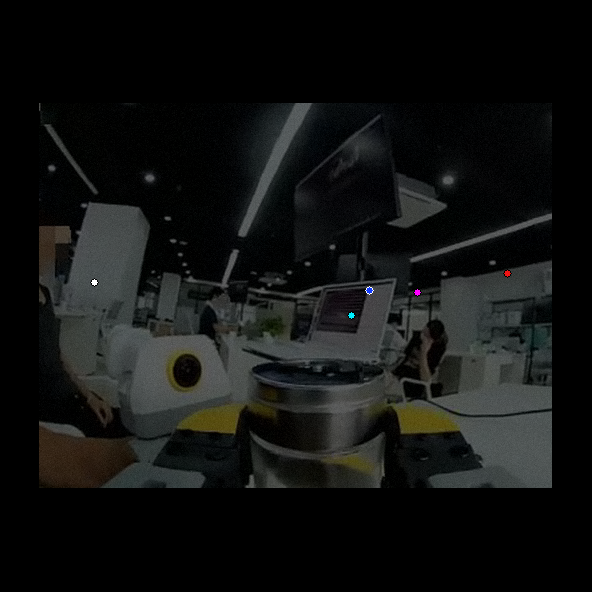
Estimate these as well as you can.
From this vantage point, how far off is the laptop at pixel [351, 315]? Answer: Around 0.89 m.
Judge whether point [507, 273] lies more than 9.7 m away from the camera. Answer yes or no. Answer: No.
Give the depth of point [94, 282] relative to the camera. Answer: 3.68 m from the camera.
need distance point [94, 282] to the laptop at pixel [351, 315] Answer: I'd say 4.41 m.
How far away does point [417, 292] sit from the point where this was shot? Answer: I'd estimate 5.40 m.
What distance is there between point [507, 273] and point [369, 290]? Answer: About 5.08 m.
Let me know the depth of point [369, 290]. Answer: It's 0.87 m away.
